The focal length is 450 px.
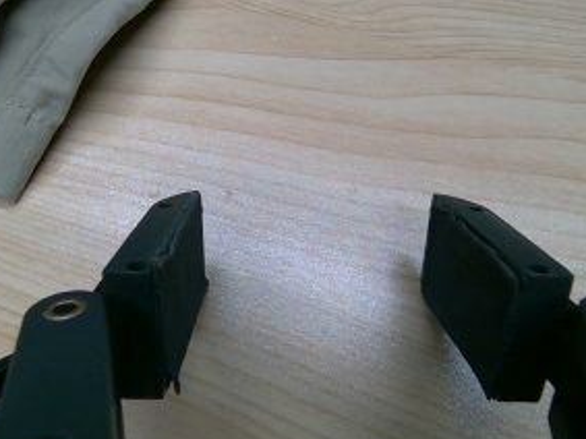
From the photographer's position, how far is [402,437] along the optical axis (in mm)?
93

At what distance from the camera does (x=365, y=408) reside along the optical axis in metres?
0.096

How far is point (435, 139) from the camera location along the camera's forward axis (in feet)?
0.430

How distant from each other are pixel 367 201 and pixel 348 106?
34mm

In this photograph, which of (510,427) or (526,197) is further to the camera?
(526,197)

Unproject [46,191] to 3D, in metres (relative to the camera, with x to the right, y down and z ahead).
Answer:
(-0.066, -0.008, 0.118)

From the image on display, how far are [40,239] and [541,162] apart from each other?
137mm

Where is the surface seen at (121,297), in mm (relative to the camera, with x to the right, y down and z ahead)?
(-25, 11, 65)

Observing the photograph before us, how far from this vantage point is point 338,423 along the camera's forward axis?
0.308 ft

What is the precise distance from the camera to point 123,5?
0.131 meters

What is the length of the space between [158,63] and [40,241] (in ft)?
0.221

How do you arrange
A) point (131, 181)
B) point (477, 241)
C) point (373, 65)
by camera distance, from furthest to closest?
point (373, 65) > point (131, 181) > point (477, 241)

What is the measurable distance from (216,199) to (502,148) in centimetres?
8.3

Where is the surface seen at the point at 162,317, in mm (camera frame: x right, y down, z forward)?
(-20, 15, 67)

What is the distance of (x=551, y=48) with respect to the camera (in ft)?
0.499

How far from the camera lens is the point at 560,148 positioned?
0.131m

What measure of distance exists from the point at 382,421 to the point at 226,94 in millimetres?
99

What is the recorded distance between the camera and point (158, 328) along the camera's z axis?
0.219ft

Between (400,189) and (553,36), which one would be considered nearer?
(400,189)

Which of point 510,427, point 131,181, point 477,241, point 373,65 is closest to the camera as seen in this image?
point 477,241

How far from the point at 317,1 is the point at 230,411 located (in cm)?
13.7

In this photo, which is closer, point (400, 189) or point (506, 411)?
point (506, 411)

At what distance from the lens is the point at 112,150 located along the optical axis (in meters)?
0.125
